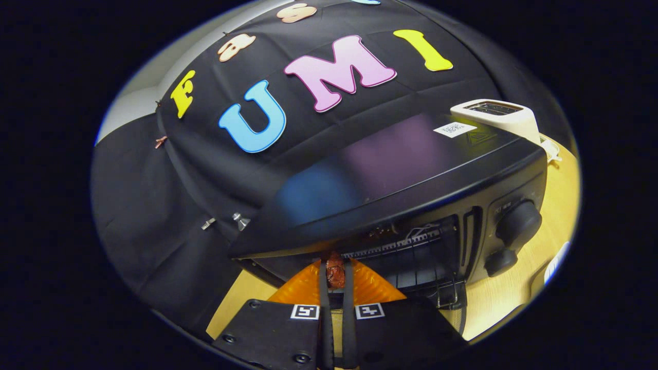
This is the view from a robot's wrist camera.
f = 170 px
Between point [317, 67] and the black toaster oven at [411, 205], the nearer to the camera turns out to be the black toaster oven at [411, 205].
The photo places point [406, 189] at a depth of 8.8cm.
From the lens, point [403, 139] is about 15.5cm away.
Along the camera's viewing axis, point [332, 140] is 61.5cm out.
